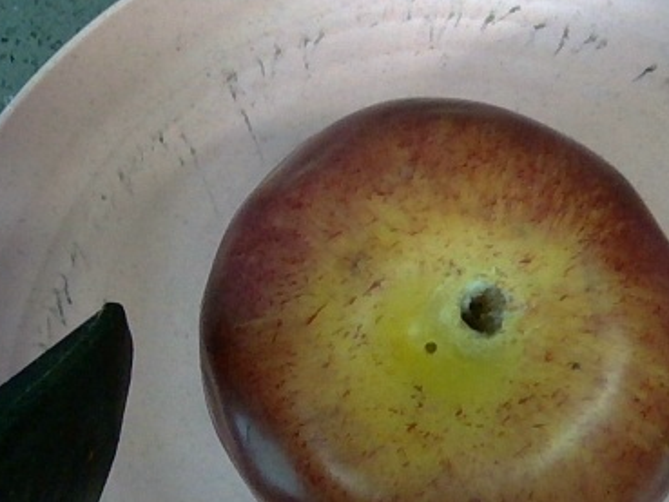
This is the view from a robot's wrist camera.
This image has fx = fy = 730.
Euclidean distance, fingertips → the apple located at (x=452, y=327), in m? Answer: 0.016 metres.
